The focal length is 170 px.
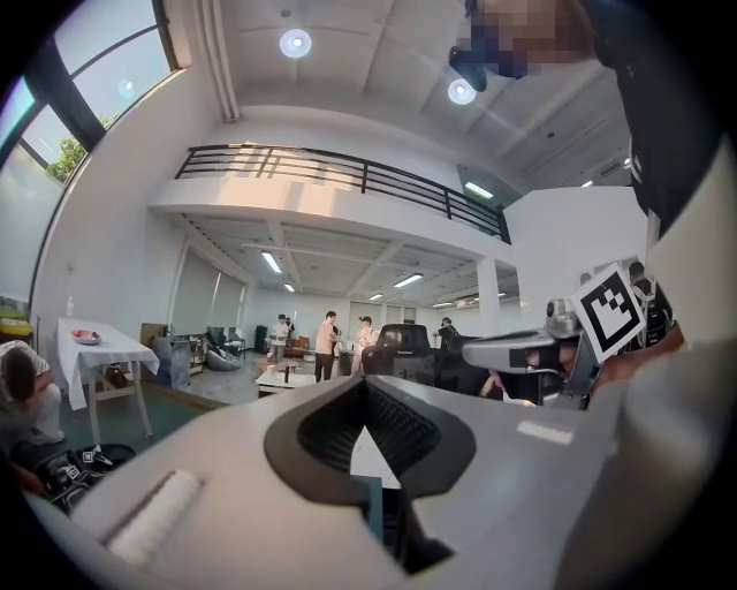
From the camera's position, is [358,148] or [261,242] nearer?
[358,148]

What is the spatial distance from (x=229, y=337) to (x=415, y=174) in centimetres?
721.0

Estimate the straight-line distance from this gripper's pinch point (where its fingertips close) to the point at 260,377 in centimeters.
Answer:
210.2

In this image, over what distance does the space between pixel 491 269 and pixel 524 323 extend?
125.3cm

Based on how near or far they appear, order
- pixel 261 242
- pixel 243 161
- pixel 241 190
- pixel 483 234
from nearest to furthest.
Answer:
1. pixel 241 190
2. pixel 243 161
3. pixel 483 234
4. pixel 261 242

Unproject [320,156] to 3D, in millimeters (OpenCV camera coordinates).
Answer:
(-736, -2248, 2384)

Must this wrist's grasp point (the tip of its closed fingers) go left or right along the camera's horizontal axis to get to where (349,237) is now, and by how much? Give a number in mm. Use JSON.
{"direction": "left", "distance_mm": 291}

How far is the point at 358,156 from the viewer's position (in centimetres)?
268.6

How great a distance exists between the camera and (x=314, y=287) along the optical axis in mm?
5957

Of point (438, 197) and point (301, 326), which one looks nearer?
point (438, 197)

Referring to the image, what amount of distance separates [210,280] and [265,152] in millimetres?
3548

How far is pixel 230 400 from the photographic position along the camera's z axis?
2.286 meters

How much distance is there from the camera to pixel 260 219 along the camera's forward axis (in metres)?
2.397

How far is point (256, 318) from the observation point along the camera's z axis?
17.791ft

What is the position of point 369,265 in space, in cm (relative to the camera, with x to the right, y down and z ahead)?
(8.6, -65.4, 416.6)

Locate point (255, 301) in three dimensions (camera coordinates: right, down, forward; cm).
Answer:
(-382.4, 30.5, 543.8)

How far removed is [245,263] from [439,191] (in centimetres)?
535.1

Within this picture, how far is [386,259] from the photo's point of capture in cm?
357.9

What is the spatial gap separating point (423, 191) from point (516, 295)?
14.773 feet

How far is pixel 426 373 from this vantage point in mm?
1047

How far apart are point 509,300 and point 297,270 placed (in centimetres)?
683.7

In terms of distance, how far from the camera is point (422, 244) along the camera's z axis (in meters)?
2.619

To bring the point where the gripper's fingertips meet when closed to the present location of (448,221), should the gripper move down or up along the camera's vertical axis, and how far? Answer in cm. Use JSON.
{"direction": "up", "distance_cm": 117.7}

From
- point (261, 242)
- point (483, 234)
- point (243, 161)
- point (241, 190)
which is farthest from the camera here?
point (261, 242)

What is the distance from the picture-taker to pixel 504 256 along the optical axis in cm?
280.4

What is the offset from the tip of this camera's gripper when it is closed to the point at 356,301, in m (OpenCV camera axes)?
(-0.341, 0.268, 6.201)
